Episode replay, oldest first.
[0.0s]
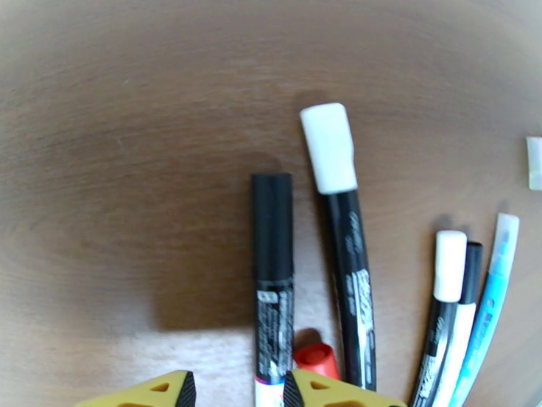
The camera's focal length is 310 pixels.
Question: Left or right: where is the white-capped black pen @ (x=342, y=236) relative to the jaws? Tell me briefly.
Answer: Confirmed: right.

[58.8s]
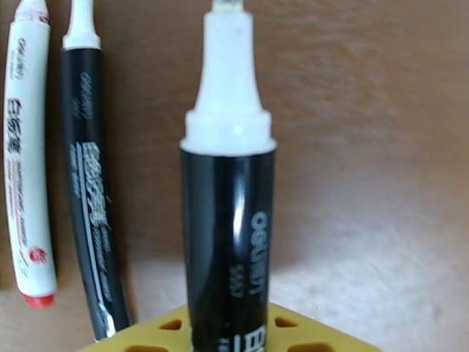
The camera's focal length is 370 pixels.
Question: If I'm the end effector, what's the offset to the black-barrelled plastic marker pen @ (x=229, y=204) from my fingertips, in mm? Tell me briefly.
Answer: The fingertips need to go 3 mm to the left, 50 mm up and 14 mm back.

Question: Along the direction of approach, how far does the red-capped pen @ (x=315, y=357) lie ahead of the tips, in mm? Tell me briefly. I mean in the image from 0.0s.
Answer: About 22 mm.

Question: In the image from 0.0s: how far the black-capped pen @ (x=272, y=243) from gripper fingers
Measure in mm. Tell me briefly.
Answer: Estimated at 46 mm.

